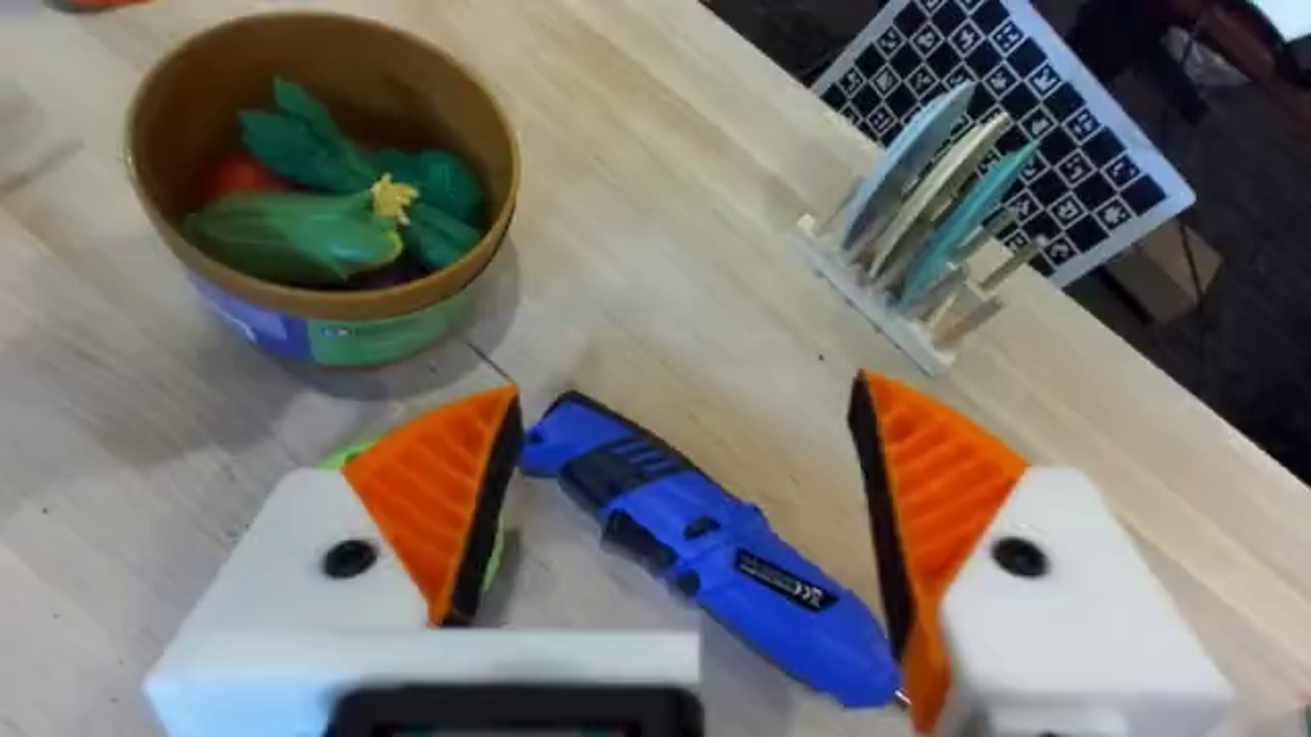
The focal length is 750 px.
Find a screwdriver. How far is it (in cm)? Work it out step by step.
Location: (705, 551)
Edge pixels: (685, 597), (752, 506)
Apparent span = √((752 - 685)² + (597 - 506)²) = 113 px
Actual span ≈ 5.1 cm
Distance = focal length · actual span / apparent span = 750 · 5.1 / 113 = 33.8 cm
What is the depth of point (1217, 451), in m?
0.513
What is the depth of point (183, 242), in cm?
25.5
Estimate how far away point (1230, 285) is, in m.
2.101
